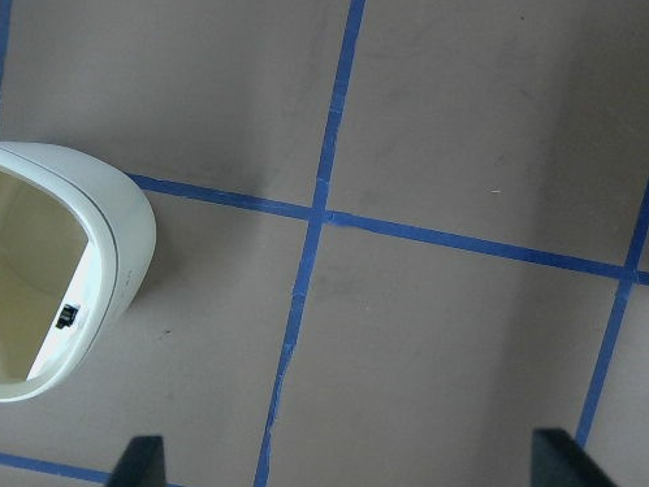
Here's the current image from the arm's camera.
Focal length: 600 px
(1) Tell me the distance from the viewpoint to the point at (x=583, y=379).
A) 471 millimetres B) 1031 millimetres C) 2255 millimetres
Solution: A
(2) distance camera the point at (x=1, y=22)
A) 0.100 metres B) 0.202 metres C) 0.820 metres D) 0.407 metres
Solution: D
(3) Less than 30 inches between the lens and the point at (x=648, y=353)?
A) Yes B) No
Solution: A
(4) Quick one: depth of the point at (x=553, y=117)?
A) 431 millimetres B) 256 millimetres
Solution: A
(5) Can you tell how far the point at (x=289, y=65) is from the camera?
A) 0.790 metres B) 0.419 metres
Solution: B
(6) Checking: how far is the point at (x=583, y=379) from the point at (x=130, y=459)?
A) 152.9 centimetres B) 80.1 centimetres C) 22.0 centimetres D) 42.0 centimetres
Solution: D
